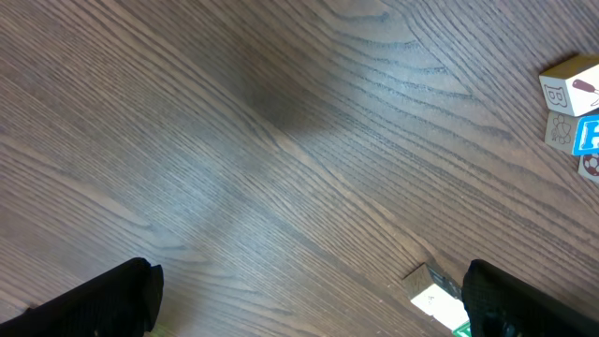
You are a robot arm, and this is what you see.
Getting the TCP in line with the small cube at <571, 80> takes 0.19 m to the right and 0.04 m up.
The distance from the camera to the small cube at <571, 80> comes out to 0.21 m.
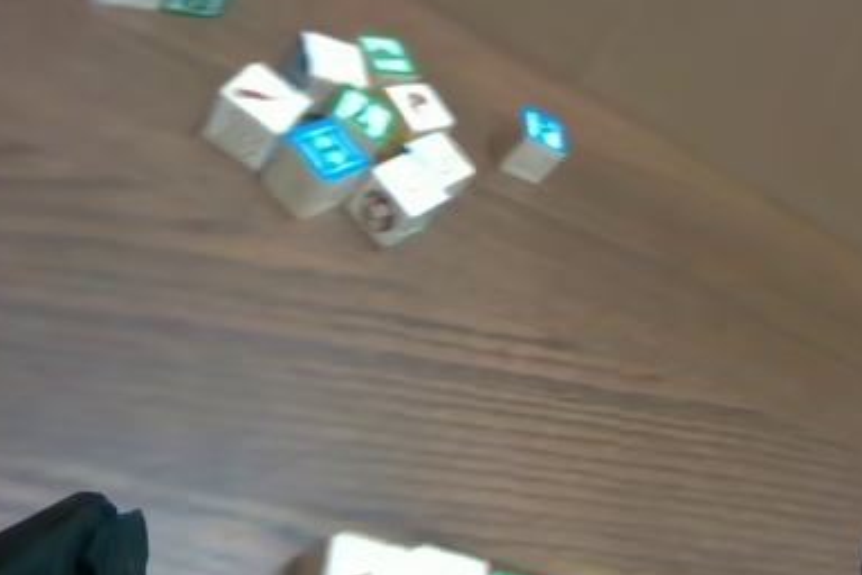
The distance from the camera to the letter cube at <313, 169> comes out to 0.32 m.
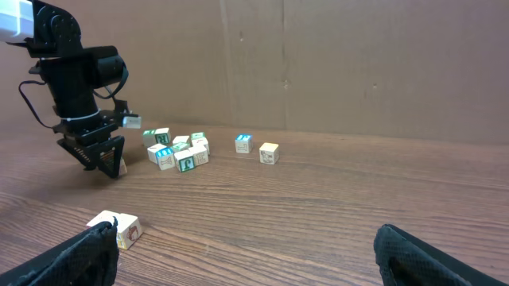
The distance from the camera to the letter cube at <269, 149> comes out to 0.49 m.
